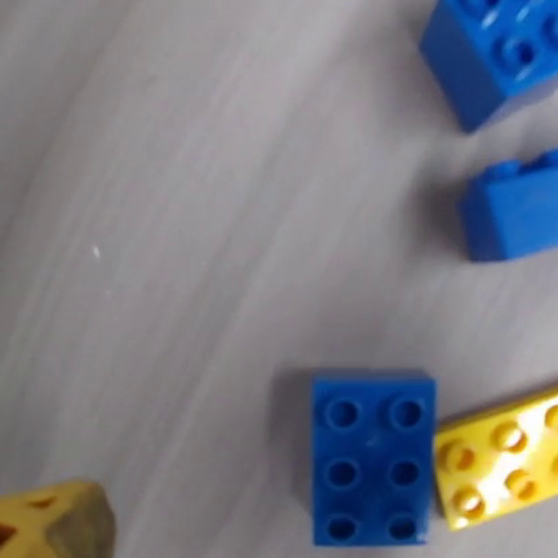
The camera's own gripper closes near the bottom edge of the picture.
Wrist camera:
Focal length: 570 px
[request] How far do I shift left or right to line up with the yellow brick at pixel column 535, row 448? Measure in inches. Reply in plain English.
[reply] To line the gripper up with the yellow brick at pixel column 535, row 448, it needs to move 2.1 in to the right.
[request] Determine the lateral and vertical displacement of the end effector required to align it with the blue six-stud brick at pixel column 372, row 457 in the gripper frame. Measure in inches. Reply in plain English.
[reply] Aligning the claw with the blue six-stud brick at pixel column 372, row 457 in the gripper's frame takes 0.2 in to the right and 1.1 in down.
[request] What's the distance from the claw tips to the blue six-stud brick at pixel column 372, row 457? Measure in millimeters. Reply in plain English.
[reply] The gap from the gripper tips to the blue six-stud brick at pixel column 372, row 457 is around 49 mm.
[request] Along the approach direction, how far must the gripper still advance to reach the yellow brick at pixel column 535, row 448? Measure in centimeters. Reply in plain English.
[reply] Only counting the approach direction, the yellow brick at pixel column 535, row 448 is forward of the fingertip plane by 4.9 cm.
